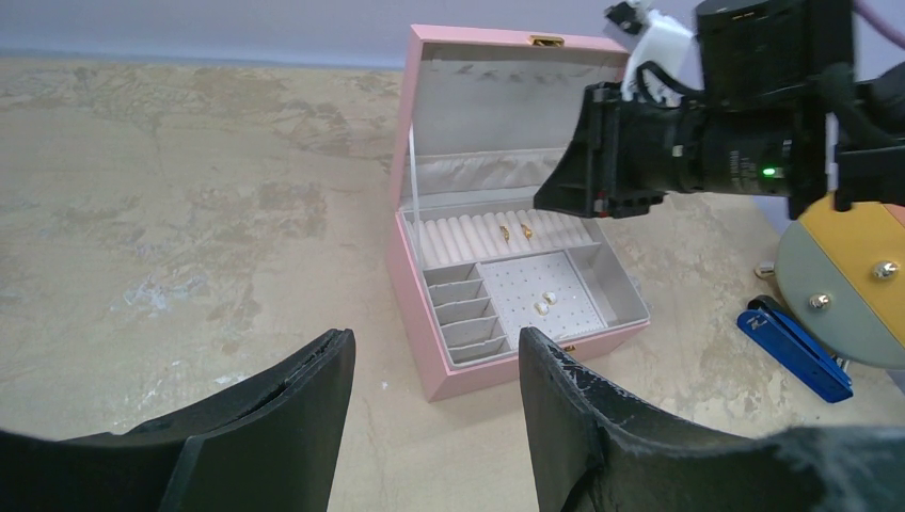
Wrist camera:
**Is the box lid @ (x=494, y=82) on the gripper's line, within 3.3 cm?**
No

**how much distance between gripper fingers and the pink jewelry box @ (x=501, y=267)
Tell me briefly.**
Estimated at 31.6 cm.

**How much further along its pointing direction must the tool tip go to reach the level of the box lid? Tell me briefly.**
Looks like 30.9 cm.

